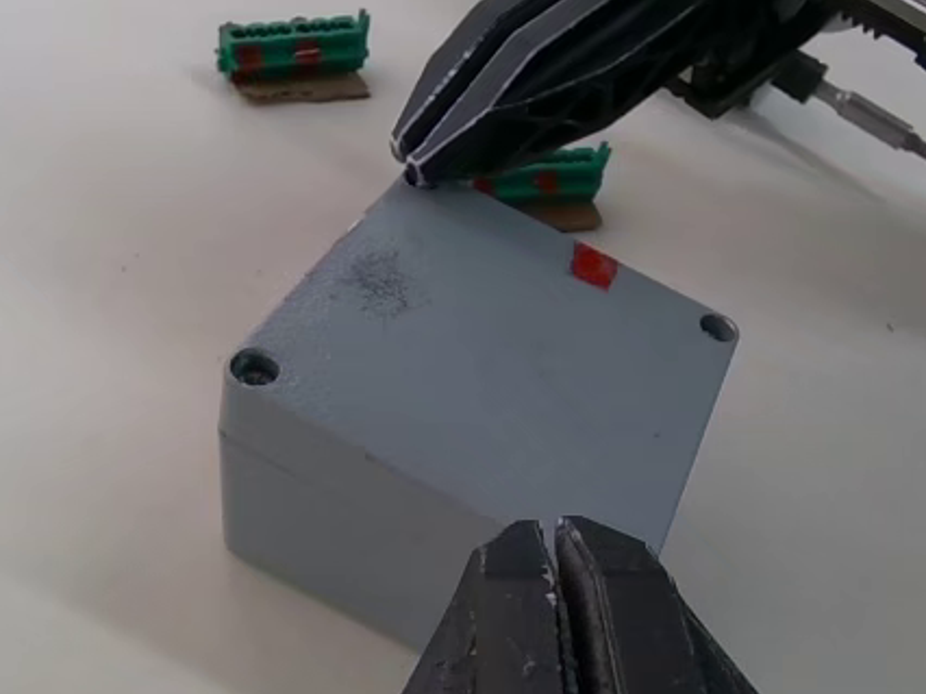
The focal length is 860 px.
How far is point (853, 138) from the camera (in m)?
0.341
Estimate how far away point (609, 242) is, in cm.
26.8
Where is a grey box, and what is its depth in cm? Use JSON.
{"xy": [442, 388], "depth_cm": 14.6}
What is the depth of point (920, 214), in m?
0.324
